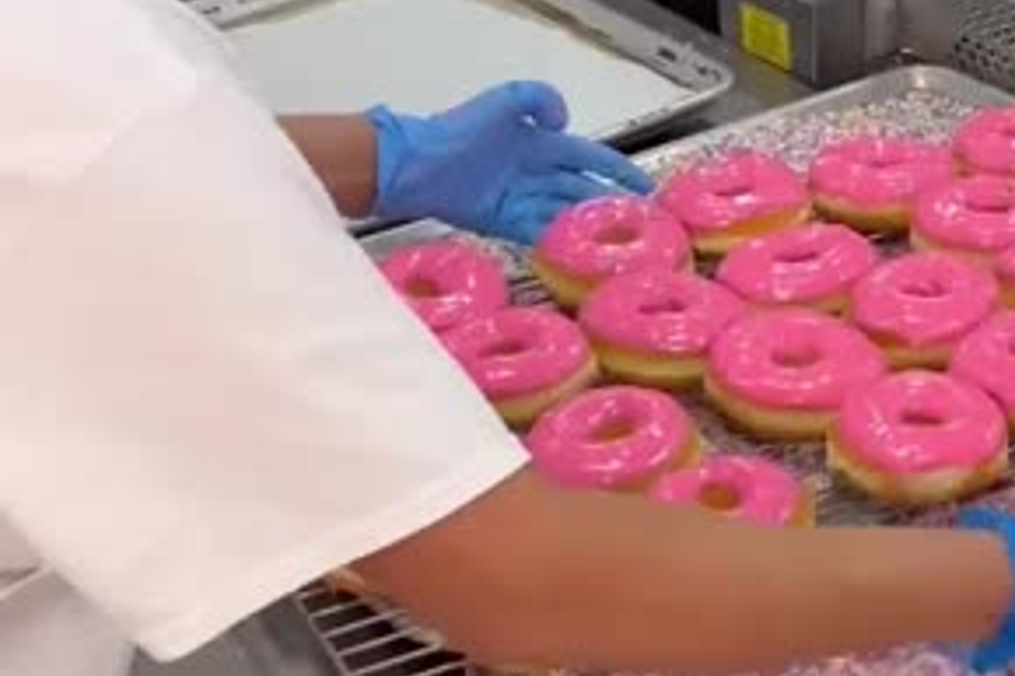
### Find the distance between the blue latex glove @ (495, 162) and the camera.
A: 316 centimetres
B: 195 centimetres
B

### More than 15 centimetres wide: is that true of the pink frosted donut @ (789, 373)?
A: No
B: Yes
A

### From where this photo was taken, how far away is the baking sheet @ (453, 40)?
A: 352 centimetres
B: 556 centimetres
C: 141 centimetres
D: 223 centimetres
D

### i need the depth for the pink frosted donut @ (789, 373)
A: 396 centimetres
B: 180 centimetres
B

